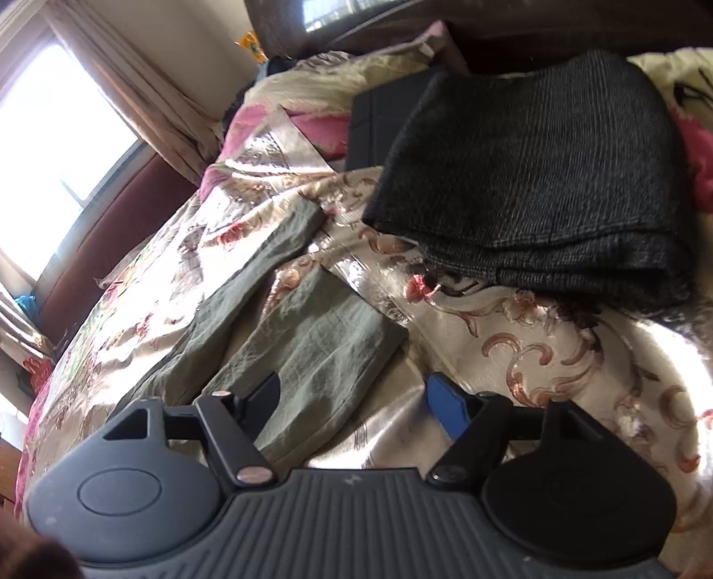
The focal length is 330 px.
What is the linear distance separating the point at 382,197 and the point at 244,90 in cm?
159.1

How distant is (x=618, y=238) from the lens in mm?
106

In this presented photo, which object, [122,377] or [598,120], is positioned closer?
[598,120]

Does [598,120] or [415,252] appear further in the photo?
[415,252]

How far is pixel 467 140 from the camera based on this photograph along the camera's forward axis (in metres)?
0.209

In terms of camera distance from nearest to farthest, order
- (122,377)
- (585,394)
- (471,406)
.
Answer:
(471,406)
(585,394)
(122,377)

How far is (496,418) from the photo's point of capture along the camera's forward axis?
0.075 m

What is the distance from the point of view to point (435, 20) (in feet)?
1.373

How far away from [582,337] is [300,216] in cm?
30.3

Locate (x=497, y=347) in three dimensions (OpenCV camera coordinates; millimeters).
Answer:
(72, 23, 152)

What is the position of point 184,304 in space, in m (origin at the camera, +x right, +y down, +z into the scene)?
(-0.268, 0.006, 0.484)

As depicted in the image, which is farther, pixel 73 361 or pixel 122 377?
pixel 73 361

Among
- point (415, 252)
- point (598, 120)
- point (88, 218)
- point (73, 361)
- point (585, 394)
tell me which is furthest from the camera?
point (88, 218)

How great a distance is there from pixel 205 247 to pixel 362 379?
20.01 inches

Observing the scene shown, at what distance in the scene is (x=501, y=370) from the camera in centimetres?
14.4

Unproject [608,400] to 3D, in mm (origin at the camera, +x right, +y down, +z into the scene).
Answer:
(105, 41, 102)

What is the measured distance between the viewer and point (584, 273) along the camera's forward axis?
5.05 inches

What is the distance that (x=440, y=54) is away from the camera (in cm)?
42.5

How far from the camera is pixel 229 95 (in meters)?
1.738

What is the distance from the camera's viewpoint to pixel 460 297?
18.9 cm

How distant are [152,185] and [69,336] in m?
1.133

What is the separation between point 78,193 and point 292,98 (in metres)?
2.176

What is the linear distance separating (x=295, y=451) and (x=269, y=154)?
1.633 feet
